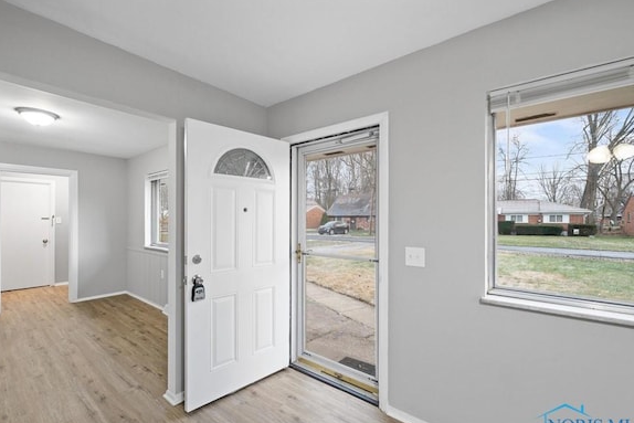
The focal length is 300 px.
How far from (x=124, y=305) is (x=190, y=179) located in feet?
11.6

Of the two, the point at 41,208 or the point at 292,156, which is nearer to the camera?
the point at 292,156

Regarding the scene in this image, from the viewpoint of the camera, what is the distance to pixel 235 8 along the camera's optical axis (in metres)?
1.55

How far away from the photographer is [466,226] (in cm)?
174

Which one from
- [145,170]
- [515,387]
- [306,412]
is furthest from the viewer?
[145,170]

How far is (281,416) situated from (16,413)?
1790 mm

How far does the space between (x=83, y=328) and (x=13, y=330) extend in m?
0.72

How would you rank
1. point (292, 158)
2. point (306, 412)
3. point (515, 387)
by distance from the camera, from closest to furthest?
point (515, 387) → point (306, 412) → point (292, 158)

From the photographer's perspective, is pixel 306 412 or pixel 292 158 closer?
pixel 306 412

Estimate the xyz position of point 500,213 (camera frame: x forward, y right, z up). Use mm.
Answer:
(1749, 1058, -16)

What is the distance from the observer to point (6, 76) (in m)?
1.48

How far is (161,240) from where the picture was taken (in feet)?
15.1

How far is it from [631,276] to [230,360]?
239 cm

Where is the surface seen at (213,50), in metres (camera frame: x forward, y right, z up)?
(1.92, -0.67, 1.04)

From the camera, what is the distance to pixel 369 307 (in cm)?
237

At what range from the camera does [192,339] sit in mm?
1960

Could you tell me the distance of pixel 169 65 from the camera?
2.09 meters

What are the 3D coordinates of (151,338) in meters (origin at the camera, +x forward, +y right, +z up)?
(3.17, -1.83, -1.41)

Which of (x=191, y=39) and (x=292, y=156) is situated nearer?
(x=191, y=39)

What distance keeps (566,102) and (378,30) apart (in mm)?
1064

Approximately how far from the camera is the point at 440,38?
5.98 ft

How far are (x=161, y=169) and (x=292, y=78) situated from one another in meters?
2.91

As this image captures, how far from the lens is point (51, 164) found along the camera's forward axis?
4259 mm
